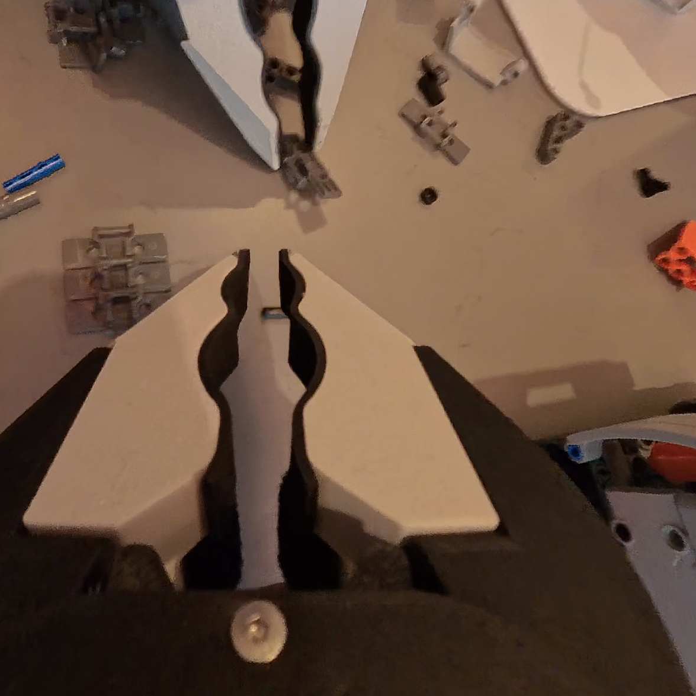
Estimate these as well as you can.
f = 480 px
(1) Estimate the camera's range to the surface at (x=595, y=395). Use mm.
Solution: 242mm from the camera.
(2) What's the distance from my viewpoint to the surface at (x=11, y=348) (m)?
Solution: I'd estimate 0.150m.
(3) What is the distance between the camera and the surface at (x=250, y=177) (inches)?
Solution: About 7.7in.
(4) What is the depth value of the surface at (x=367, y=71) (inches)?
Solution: It's 9.0in away.
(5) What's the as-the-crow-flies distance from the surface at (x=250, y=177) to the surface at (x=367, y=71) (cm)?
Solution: ~8.7cm
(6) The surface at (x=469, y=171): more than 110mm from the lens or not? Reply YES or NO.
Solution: YES
